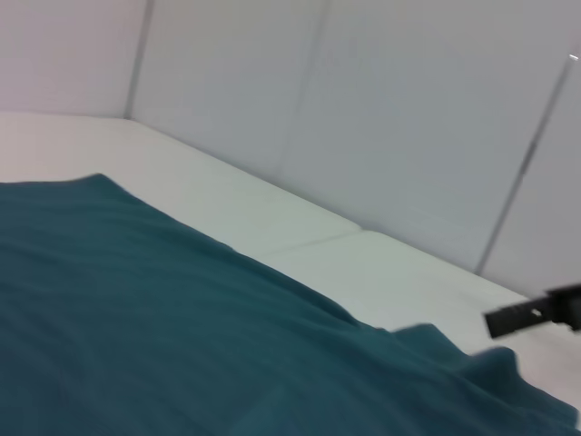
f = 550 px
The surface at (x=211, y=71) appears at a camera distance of 42 in.
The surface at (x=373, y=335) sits 20 in from the camera.
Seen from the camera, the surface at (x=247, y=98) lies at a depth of 40 in.
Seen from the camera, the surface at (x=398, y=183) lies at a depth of 35 in.
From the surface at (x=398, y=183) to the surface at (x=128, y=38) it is 24 in.
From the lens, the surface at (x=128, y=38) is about 43 in away.
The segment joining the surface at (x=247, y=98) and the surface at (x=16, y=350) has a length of 29 in.
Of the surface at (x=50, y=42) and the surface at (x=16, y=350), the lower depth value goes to the surface at (x=16, y=350).
